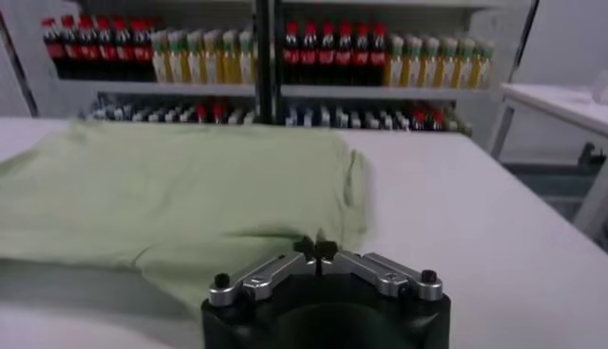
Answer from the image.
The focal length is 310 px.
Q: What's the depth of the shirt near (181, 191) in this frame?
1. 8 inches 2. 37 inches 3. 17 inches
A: 3. 17 inches
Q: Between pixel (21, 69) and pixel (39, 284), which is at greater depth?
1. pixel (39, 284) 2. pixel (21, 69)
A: 2. pixel (21, 69)
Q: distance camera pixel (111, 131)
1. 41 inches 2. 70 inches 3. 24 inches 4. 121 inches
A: 3. 24 inches
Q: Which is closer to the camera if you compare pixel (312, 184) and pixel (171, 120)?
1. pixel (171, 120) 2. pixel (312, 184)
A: 2. pixel (312, 184)
